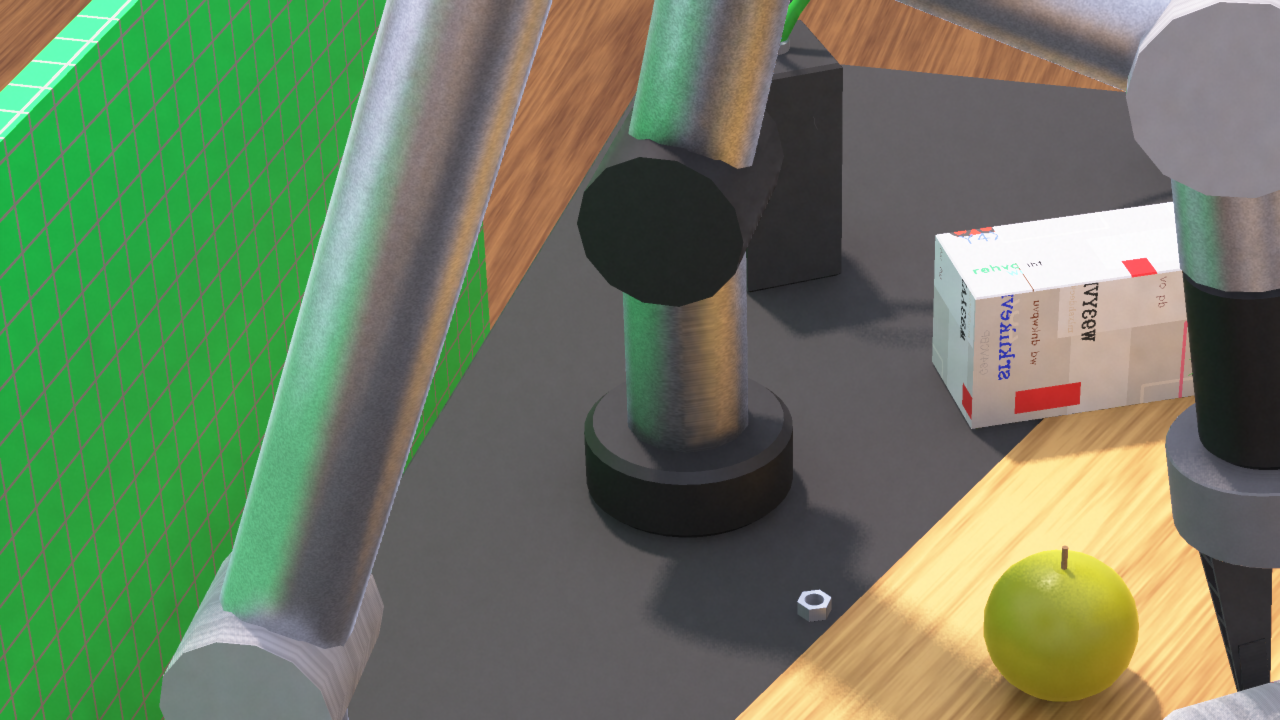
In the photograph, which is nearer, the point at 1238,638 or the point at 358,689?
the point at 1238,638

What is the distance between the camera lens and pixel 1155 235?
1.388 metres

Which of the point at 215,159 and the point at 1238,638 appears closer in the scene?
the point at 1238,638

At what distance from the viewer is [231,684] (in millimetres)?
1054

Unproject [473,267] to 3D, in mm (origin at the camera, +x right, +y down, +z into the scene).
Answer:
(-103, -57, 1841)

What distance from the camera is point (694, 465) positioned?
1304 mm

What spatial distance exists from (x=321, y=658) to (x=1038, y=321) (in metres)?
0.440

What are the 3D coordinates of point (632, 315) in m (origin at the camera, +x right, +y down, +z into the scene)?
(-0.003, -0.019, 1.291)

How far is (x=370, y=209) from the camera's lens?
3.124 feet

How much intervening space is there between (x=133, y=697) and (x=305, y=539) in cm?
41.5

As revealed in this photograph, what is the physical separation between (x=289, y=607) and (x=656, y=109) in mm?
296

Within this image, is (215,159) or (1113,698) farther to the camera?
(215,159)

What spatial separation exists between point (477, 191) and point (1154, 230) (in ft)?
1.728

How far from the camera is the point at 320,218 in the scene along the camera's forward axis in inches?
61.96

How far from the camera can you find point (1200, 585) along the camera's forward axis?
1276mm

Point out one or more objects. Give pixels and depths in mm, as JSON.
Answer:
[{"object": "box", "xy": [1061, 315], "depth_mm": 1360}]

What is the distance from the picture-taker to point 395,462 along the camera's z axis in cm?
101.9

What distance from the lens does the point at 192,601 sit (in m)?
1.466
